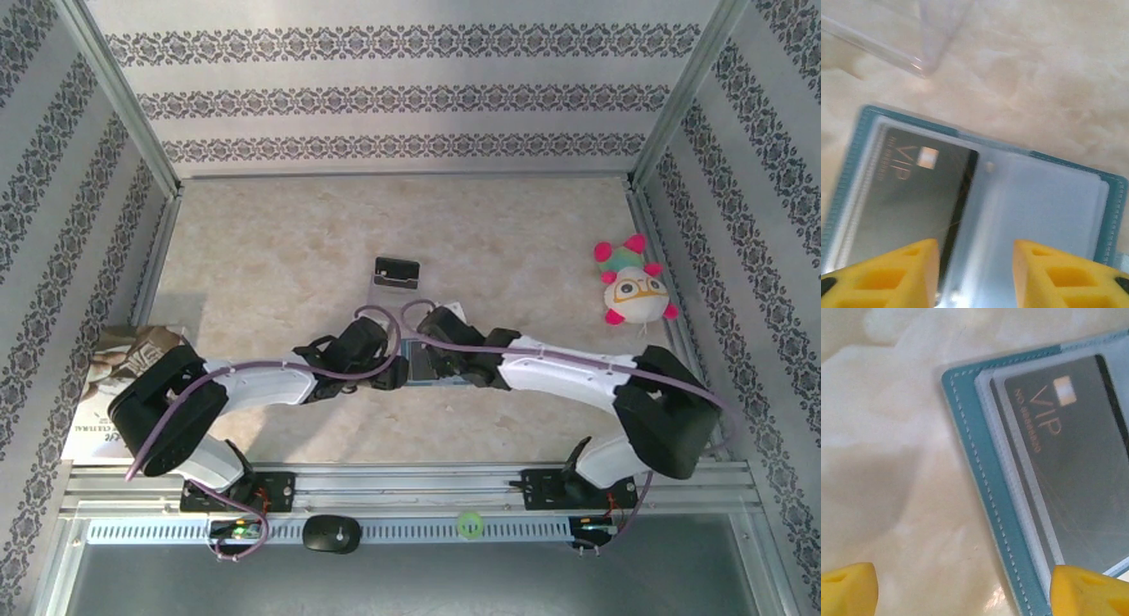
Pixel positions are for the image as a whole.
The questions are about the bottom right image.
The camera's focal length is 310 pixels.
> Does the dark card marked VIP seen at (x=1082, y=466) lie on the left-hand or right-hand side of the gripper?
My answer: right.
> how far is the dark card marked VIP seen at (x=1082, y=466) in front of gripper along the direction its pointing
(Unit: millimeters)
Looks like 43 mm.
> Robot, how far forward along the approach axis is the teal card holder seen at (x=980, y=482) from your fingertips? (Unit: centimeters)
3.1 cm ahead.
